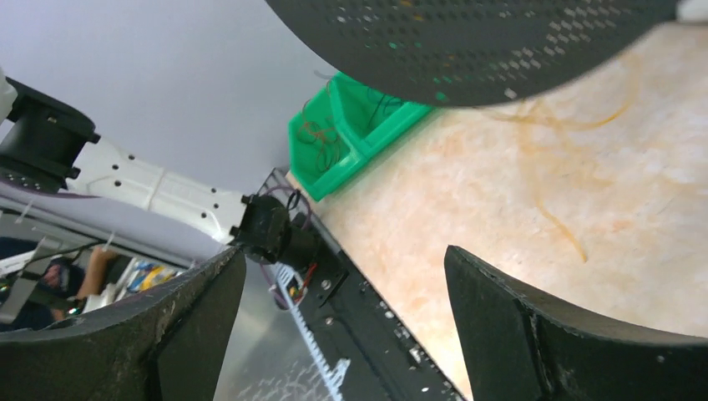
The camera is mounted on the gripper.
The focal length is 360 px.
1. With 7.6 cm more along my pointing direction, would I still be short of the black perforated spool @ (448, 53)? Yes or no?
no
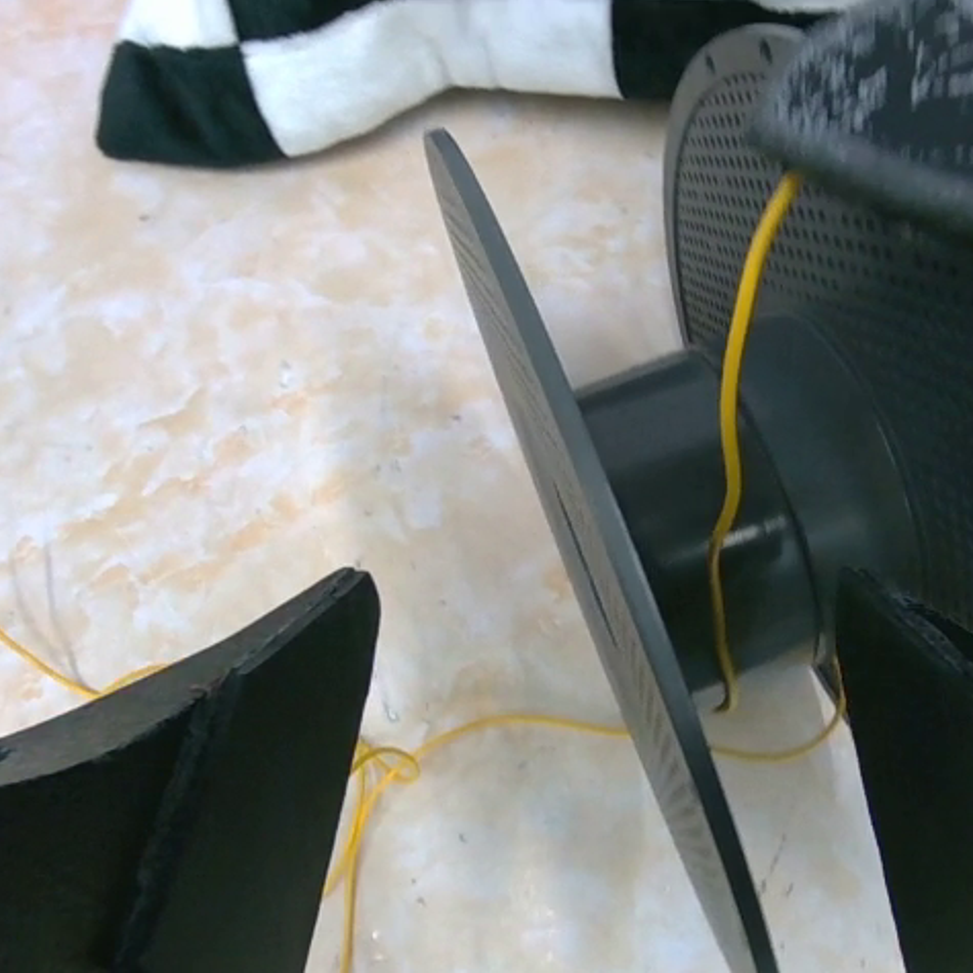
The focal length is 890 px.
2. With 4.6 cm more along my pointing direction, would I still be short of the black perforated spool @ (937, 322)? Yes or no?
no
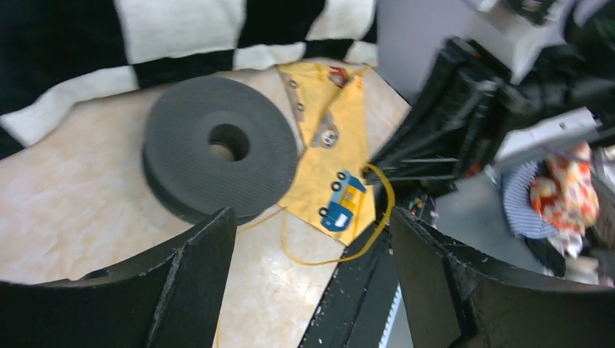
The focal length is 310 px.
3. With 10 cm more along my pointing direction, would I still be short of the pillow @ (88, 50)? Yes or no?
yes
